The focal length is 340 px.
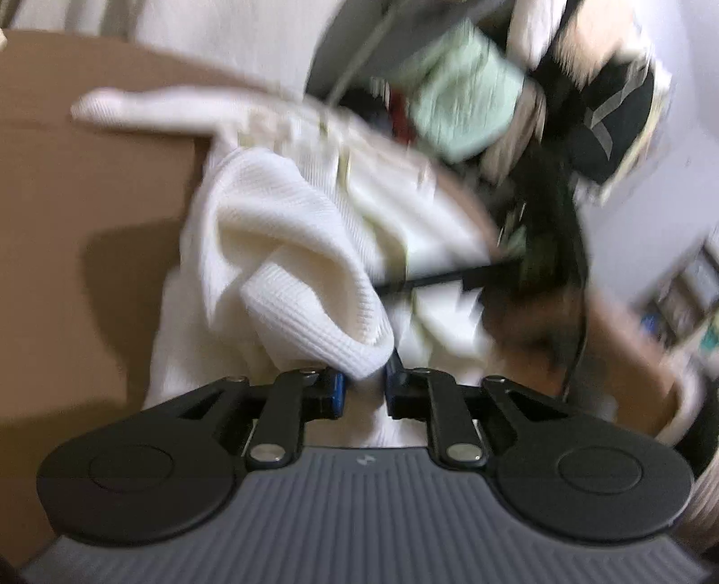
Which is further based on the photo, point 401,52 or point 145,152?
point 401,52

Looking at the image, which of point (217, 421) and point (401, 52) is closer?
point (217, 421)

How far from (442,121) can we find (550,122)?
1.718 ft

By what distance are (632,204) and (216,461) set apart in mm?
3275

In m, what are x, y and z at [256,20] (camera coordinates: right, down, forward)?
(-0.244, -0.615, 0.542)

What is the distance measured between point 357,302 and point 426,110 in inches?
42.87

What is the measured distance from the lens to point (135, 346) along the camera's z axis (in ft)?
0.62

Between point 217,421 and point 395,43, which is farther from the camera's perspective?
point 395,43

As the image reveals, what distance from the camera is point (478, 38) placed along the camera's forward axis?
0.82 meters

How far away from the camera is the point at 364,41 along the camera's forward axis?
79.3 centimetres

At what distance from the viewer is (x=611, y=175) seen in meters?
1.10

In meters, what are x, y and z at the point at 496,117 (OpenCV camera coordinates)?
(0.457, -0.621, 1.000)

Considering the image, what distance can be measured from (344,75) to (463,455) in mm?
1032

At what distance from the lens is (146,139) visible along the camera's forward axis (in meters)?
0.28

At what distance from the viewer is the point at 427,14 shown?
64.3 centimetres

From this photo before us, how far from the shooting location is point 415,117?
102.1cm

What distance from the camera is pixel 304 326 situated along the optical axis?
114 millimetres
